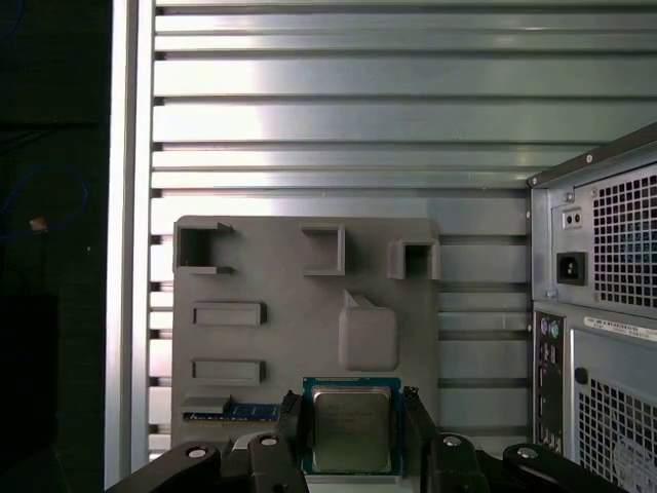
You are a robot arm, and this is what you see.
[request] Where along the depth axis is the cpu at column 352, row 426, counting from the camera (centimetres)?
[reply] The cpu at column 352, row 426 sits about 15.0 centimetres away.
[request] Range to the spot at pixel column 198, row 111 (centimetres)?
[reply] About 34.8 centimetres.
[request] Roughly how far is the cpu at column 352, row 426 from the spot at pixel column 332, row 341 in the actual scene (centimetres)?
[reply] Just about 18.3 centimetres.
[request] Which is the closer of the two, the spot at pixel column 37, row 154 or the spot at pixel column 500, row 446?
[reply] Closer: the spot at pixel column 500, row 446
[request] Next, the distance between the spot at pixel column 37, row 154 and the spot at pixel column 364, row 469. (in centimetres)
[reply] The distance is about 143.4 centimetres.
